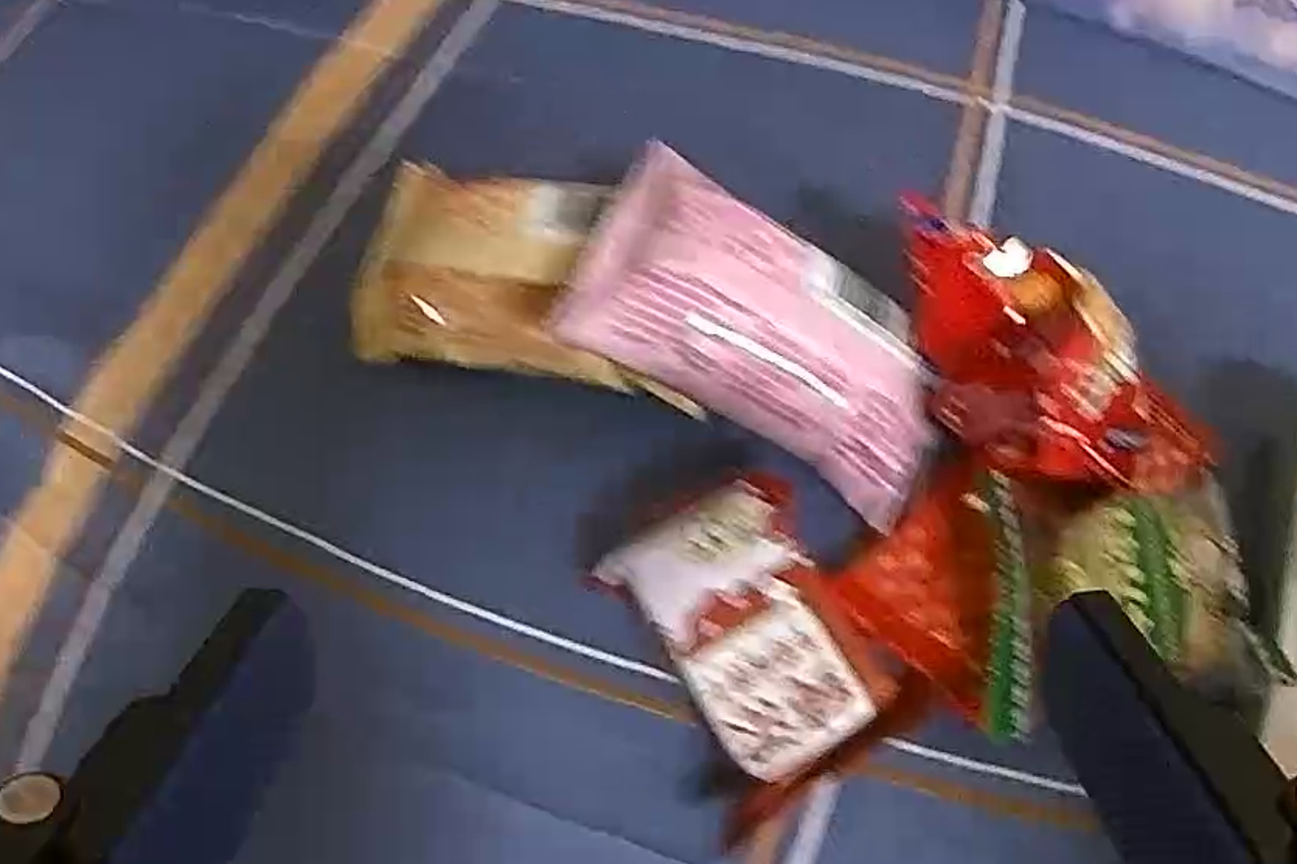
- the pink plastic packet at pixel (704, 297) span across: 45 mm
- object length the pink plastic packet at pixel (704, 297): 93 mm
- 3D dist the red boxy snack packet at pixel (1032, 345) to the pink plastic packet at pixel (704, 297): 77 mm
